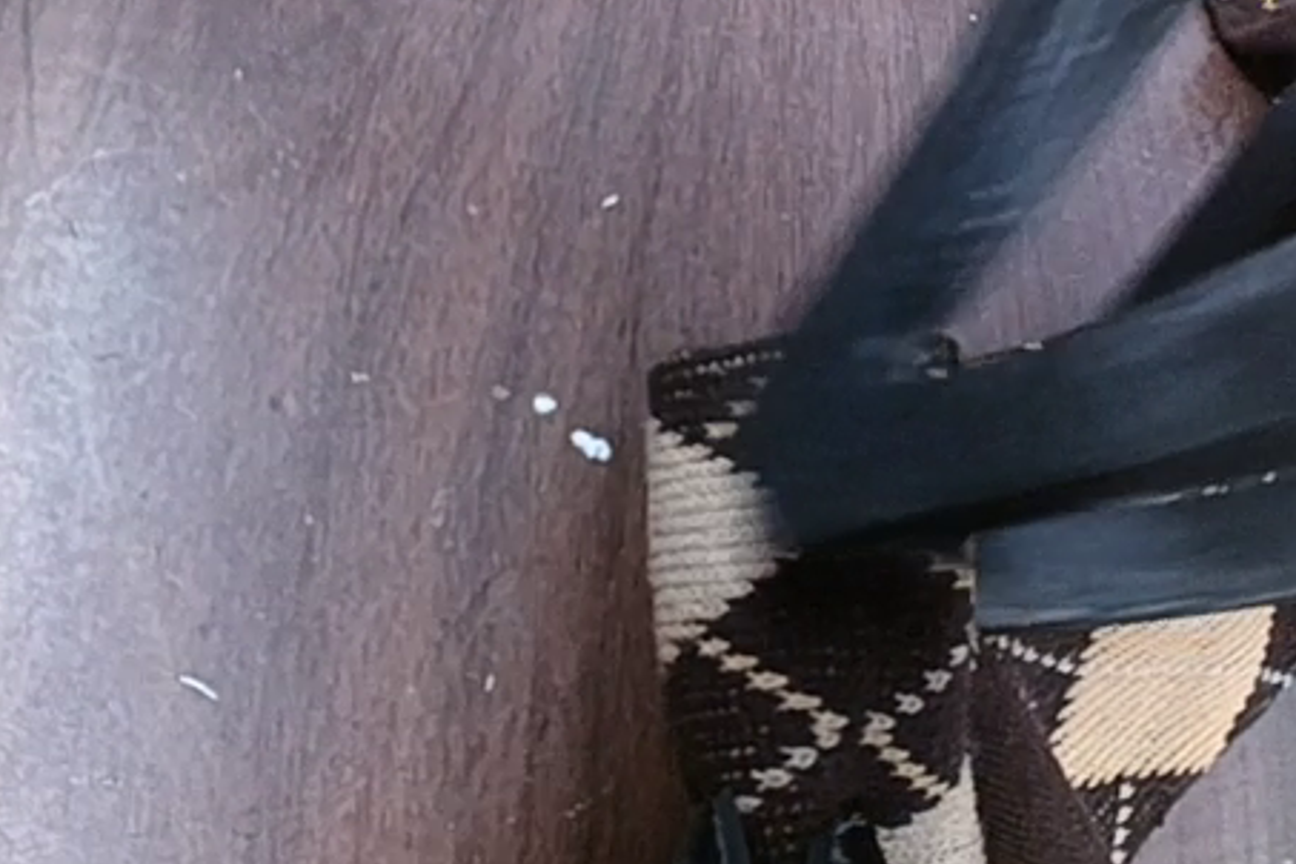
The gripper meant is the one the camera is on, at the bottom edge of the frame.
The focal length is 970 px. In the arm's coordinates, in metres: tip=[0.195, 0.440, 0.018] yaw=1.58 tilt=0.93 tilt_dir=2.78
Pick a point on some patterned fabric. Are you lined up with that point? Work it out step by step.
Patterned fabric: at (1017, 759)
Going straight down, the gripper lands at: (782, 842)
Offset right in the picture ≈ 0.029 m
Offset up in the picture ≈ 0.007 m
Picture right, in the arm's axes = (cos(yaw), sin(yaw)) = (cos(1.58), sin(1.58)) = (-0.009, 1.000)
Picture up, in the arm's axes = (-sin(yaw), cos(yaw)) = (-1.000, -0.009)
Move = offset right · picture right + offset up · picture up = 0.029 · (-0.009, 1.000) + 0.007 · (-1.000, -0.009) = (-0.007, 0.029) m
Target = tip + move = (0.195, 0.440) + (-0.007, 0.029) = (0.188, 0.469) m
Length of the move = √((-0.007)² + 0.029²) = 0.030 m
Lined up (within 0.02 m)? 0.030 ≥ 0.02, so no
